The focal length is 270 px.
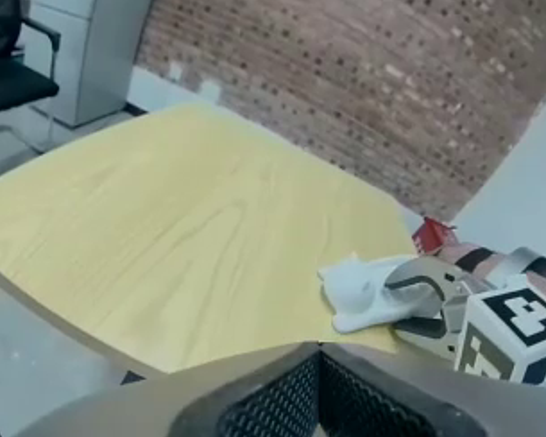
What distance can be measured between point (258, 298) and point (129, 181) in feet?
0.702

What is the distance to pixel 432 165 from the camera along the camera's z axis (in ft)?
5.124

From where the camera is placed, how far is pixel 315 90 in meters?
1.514

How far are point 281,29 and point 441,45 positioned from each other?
92.9cm

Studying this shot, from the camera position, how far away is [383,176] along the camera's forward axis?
5.530ft

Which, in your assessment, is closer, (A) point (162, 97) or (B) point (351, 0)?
(B) point (351, 0)

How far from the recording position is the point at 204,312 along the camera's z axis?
23.3cm

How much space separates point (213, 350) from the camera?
20.9cm

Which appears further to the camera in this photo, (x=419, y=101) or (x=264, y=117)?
(x=264, y=117)

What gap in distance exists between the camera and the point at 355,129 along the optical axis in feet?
5.172

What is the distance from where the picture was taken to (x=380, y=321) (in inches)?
10.96

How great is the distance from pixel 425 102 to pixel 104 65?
192.4 cm

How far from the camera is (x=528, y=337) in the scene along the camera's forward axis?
107 millimetres

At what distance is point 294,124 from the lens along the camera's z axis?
5.440 feet

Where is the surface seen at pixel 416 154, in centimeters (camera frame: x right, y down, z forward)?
(91.5, -41.3, 155.5)

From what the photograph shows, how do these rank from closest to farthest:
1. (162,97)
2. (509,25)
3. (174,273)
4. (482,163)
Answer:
(174,273) → (509,25) → (482,163) → (162,97)

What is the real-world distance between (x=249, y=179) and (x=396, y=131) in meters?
1.423

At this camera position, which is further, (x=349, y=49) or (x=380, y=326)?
(x=349, y=49)

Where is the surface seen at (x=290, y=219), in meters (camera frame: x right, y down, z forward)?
(0.026, 0.001, 0.396)

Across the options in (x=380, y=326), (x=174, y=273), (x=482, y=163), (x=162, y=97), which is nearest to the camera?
(x=174, y=273)

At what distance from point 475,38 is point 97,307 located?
190.6 cm

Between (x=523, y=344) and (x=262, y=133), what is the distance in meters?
0.615

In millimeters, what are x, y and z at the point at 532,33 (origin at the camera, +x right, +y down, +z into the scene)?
(1490, -1109, 946)
